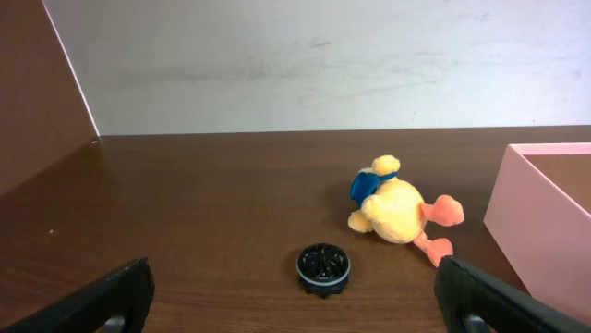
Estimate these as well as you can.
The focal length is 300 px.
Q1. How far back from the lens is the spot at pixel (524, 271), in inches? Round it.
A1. 11 in

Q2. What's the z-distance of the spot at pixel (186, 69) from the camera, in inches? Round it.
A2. 23 in

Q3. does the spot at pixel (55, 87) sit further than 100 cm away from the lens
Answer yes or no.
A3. No

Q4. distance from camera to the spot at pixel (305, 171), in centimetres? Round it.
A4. 49 cm

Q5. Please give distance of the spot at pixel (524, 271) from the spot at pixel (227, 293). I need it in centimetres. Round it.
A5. 29 cm

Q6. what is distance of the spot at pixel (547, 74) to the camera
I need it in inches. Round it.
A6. 21 in

